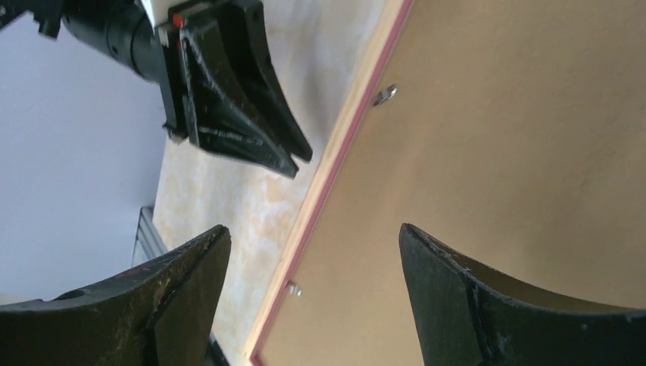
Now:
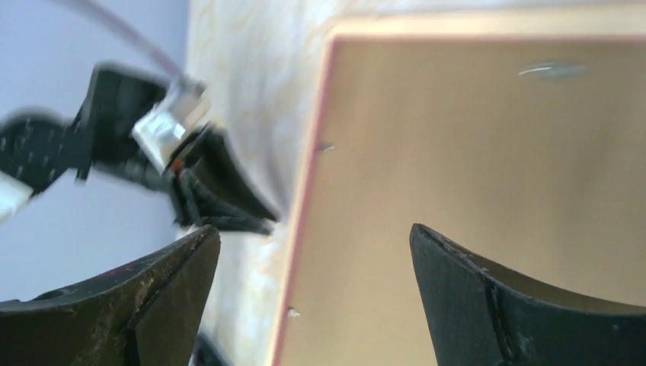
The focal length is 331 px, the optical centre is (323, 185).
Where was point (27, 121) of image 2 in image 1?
moved
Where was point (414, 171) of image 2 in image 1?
[524, 148]
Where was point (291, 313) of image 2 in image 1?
[291, 290]
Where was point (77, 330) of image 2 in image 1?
on the gripper
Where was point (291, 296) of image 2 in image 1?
[295, 269]
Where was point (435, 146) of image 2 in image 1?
[574, 117]
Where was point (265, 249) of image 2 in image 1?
[273, 206]
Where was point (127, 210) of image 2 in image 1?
[108, 127]
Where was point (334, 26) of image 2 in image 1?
out of view
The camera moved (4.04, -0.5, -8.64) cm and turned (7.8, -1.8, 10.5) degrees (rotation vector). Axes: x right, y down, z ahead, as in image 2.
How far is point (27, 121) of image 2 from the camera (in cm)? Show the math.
Same point in image 1: it moved, so can't triangulate
Depth ≈ 28.2 cm
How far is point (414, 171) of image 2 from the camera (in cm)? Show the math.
Same point in image 1: (524, 148)
Lens distortion: small
Without the rotation = (524, 148) rotated by (-7.8, 1.8, -10.5) degrees = (529, 156)
Parallax in x = 529 - 414 = 115 px
Pixels from centre = 529 - 323 = 206 px
Depth = (focal length × move right - pixels from centre × move ahead) / parallax = (331 × 4.04 - 206 × (-8.64)) / 115 = (1337.24 - (-1779.84)) / 115 = 3117.08 / 115 = 27.1 cm
